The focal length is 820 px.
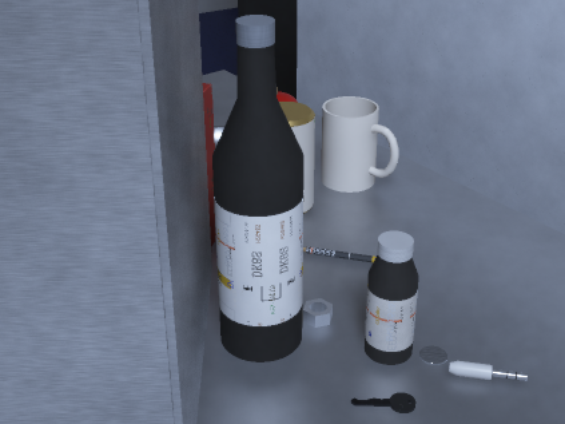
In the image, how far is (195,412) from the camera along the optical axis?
0.67m

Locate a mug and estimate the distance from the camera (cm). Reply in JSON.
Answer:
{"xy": [353, 145], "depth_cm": 98.0}

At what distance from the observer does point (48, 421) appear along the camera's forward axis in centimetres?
56.0

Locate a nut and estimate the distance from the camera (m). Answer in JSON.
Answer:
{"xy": [317, 312], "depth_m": 0.779}

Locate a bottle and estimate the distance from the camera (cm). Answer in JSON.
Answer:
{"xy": [258, 209], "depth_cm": 66.0}

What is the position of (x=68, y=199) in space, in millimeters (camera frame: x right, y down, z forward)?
(-124, -7, 475)

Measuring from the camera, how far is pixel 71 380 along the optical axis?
1.779ft

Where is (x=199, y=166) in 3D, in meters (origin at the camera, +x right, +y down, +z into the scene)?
(-0.073, -0.040, 0.726)

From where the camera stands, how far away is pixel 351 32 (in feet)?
4.45

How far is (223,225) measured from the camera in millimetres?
682

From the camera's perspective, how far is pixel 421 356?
74.2cm

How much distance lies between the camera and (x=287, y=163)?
653mm

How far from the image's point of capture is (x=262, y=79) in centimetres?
63.0
